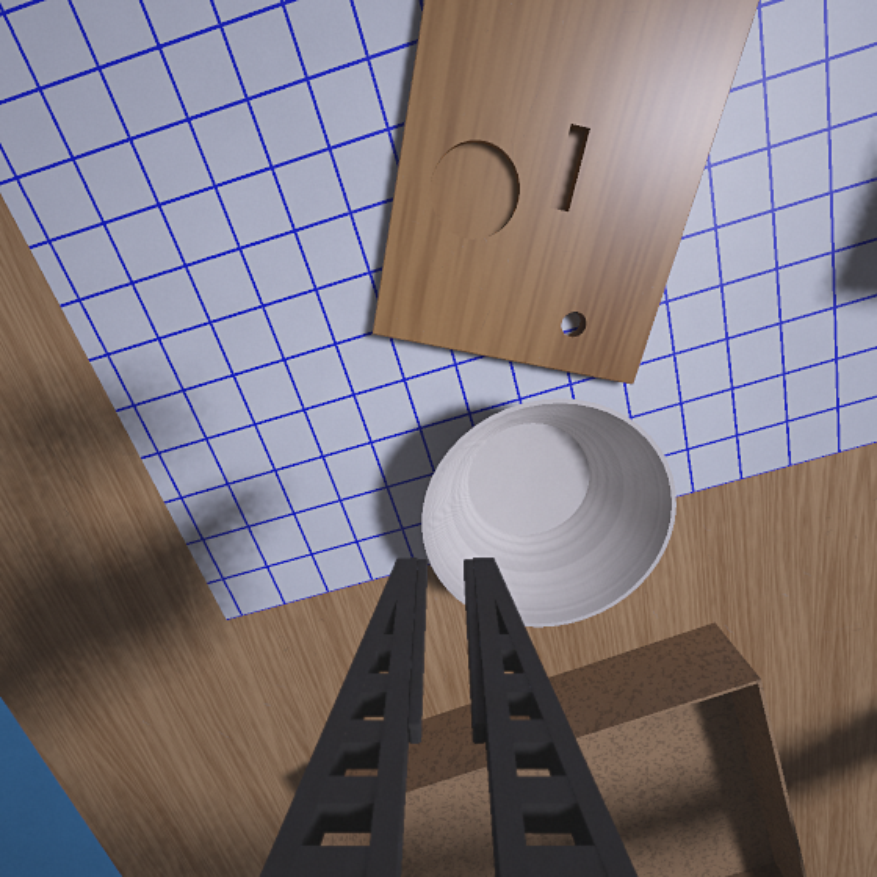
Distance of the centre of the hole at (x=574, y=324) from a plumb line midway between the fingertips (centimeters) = 7.0
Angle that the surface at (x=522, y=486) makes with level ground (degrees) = 0
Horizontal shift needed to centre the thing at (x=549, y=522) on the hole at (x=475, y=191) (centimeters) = 13.4
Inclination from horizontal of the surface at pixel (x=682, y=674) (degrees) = 90
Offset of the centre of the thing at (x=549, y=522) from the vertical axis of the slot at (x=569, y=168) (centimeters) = 13.9
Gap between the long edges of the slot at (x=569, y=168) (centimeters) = 0.8
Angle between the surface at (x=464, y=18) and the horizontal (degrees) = 0
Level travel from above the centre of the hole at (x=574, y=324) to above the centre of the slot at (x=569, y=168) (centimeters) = 6.1
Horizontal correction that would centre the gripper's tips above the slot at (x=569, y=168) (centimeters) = 10.8
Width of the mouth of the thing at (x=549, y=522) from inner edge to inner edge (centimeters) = 10.4
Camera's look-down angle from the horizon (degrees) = 71
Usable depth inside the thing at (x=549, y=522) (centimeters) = 4.2
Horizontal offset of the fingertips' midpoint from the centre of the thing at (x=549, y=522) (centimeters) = 6.7
